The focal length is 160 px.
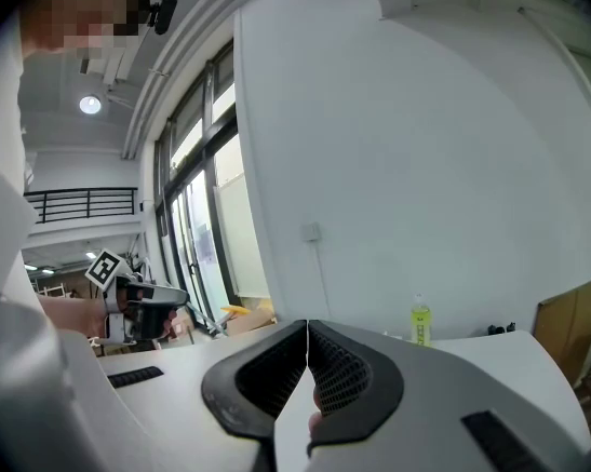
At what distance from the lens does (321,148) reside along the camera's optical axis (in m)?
0.740

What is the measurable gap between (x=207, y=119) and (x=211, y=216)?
4.343 ft

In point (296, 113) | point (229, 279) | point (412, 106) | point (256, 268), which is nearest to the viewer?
point (412, 106)

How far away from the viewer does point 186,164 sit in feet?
6.449

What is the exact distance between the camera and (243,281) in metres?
1.580

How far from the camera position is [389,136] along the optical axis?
571 millimetres

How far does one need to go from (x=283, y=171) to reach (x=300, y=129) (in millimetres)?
248

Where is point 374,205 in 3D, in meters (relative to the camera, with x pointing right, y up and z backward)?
(0.330, 0.129, -0.636)

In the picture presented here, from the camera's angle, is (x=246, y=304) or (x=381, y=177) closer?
(x=381, y=177)

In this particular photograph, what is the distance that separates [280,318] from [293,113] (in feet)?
3.939

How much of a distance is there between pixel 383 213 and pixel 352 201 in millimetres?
141

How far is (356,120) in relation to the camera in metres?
0.637

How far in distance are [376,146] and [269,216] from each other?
0.655m

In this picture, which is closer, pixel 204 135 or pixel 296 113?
pixel 296 113

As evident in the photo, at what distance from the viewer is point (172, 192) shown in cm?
233.7

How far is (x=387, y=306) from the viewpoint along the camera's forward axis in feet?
2.053

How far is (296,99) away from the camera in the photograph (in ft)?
2.585

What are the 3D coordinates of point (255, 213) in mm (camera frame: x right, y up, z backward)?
(-241, 137, -974)

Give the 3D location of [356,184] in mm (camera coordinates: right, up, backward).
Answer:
(263, 229, -670)

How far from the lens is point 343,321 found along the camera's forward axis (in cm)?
74.5

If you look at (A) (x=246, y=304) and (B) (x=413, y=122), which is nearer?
(B) (x=413, y=122)

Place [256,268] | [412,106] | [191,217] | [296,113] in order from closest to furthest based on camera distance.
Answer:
[412,106]
[296,113]
[256,268]
[191,217]

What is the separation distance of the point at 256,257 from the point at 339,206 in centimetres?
97.1
